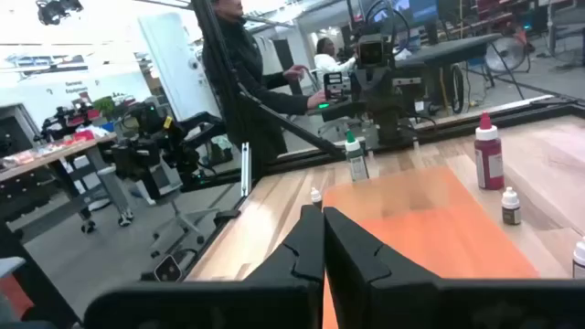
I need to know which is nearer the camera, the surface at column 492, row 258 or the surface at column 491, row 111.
the surface at column 492, row 258
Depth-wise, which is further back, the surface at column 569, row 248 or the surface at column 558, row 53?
the surface at column 558, row 53
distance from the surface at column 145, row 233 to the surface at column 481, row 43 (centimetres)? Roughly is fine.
approximately 308 cm
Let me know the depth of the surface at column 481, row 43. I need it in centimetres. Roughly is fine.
approximately 118 cm
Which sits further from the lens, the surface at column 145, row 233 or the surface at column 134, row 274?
the surface at column 145, row 233
